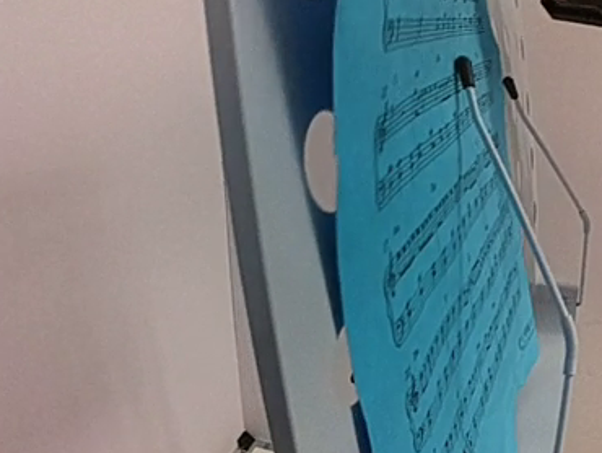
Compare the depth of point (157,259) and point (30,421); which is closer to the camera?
Point (30,421) is in front.
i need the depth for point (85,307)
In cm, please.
Maybe 55.1 centimetres.
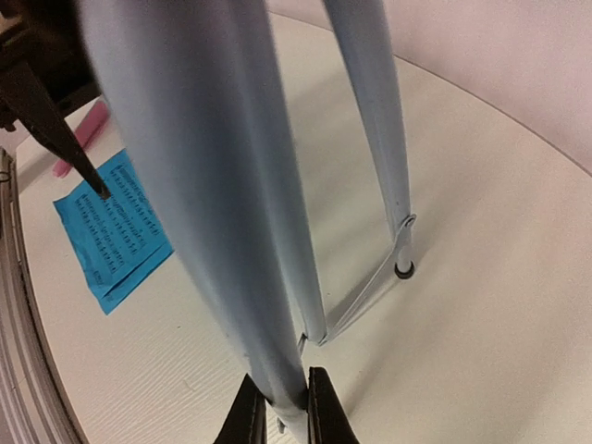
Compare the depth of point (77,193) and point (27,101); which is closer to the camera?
Point (27,101) is in front.
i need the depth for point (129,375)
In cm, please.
Maybe 28.2 centimetres.
